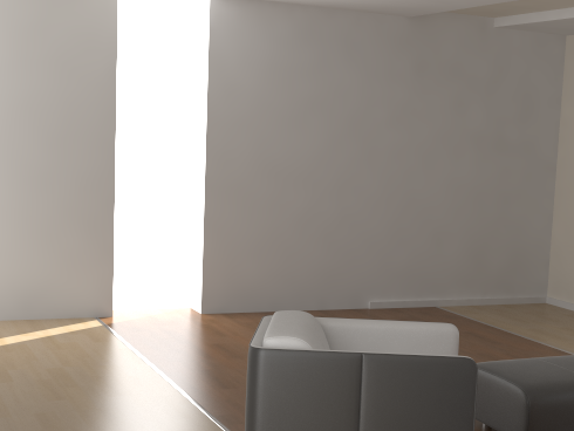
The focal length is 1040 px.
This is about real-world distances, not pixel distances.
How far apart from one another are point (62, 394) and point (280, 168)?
329cm

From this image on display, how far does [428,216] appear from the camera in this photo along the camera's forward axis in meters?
9.16

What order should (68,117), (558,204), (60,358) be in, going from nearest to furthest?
(60,358) → (68,117) → (558,204)

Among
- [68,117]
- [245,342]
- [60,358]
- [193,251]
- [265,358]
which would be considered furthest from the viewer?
[193,251]

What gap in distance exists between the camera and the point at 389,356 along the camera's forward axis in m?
4.05

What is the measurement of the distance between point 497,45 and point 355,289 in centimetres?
254

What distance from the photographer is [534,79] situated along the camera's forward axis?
9.43 metres

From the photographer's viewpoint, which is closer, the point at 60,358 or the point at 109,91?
the point at 60,358

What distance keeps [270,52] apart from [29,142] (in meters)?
1.99

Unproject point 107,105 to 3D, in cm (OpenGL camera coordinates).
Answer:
(-133, 81, -806)

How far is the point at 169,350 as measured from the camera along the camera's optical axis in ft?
23.1

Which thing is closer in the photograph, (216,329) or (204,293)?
(216,329)

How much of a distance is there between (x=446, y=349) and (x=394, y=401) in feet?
2.48

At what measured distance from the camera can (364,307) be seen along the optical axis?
9009mm

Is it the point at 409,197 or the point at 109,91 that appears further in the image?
the point at 409,197

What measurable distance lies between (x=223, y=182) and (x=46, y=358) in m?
2.32

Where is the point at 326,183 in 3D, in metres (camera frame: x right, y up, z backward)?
(0.33, 0.27, -8.77)

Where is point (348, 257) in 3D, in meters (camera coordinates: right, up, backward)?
(0.53, -0.36, -8.91)

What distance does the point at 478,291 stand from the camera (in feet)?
30.9

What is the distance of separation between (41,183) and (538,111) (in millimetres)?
4447

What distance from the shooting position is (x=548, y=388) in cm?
496

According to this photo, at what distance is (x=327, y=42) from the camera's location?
28.4ft

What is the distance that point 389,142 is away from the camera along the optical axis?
8951mm
